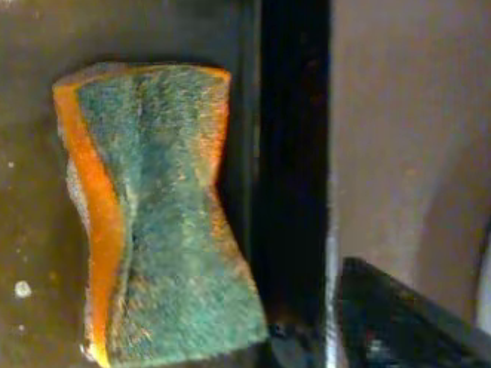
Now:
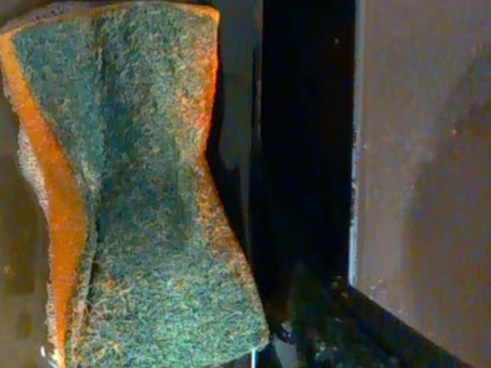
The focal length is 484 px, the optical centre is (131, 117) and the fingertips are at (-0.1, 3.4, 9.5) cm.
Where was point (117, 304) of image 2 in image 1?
[149, 300]
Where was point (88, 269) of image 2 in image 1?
[126, 271]
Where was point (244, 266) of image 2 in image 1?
[246, 272]
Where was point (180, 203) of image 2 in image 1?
[199, 219]
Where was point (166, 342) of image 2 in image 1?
[188, 331]
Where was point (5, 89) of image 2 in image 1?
[59, 129]
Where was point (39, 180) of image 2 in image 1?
[82, 202]
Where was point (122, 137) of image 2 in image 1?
[156, 167]
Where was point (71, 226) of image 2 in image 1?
[112, 237]
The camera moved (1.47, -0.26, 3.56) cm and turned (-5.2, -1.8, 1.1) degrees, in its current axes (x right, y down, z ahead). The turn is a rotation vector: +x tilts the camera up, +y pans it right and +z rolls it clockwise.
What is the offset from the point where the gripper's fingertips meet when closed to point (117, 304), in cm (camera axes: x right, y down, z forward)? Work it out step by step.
In image 1: (149, 300)
Lens distortion: small
Corrected for the turn = (149, 300) rotated by (5.2, 1.8, -1.1) degrees = (167, 251)
Shift in y = 251 − 304 = -53 px
Pixels from centre = 251 − 117 = 134 px
Depth = (focal length × move down − pixels from centre × move ahead) ÷ shift = (484 × (-0.26) − 134 × 3.56) ÷ (-53) = (-125.84 − 477.04) ÷ (-53) = -602.88 ÷ (-53) = 11.4 cm
Right of the camera = (x − centre x) × depth ÷ focal length = (117 − 131) × 11.4 ÷ 484 = -0.3 cm
Down from the camera = (y − centre y) × depth ÷ focal length = (304 − 117) × 11.4 ÷ 484 = 4.4 cm
Offset = (right, down, depth) − fingertips = (-0.3, 4.4, 11.4) − (-0.1, 3.4, 9.5) = (-0.2, 1.0, 1.9) cm
Between the fingers? no
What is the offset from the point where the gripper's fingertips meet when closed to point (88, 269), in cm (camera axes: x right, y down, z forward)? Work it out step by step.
In image 1: (126, 271)
Lens distortion: small
Corrected for the turn = (126, 271) rotated by (5.2, 1.8, -1.1) degrees = (144, 224)
Shift in x = 144 − 88 = 56 px
Pixels from centre = 144 − 131 = 13 px
Depth = (focal length × move right − pixels from centre × move ahead) ÷ shift = (484 × 1.47 − 13 × 3.56) ÷ 56 = (711.48 − 46.28) ÷ 56 = 665.2 ÷ 56 = 11.9 cm
Right of the camera = (x − centre x) × depth ÷ focal length = (88 − 131) × 11.9 ÷ 484 = -1.1 cm
Down from the camera = (y − centre y) × depth ÷ focal length = (269 − 117) × 11.9 ÷ 484 = 3.7 cm
Offset = (right, down, depth) − fingertips = (-1.1, 3.7, 11.9) − (-0.1, 3.4, 9.5) = (-1.0, 0.3, 2.4) cm
Between the fingers? no
